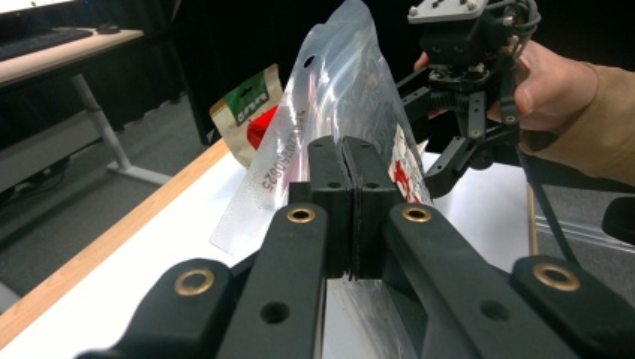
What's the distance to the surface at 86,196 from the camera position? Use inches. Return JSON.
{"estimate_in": 67.6}

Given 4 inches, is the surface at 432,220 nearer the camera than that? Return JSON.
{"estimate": true}

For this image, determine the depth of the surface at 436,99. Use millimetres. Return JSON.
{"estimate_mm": 267}

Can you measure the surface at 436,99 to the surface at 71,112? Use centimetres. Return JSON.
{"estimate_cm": 206.9}

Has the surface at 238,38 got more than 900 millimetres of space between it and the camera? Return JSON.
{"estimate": true}

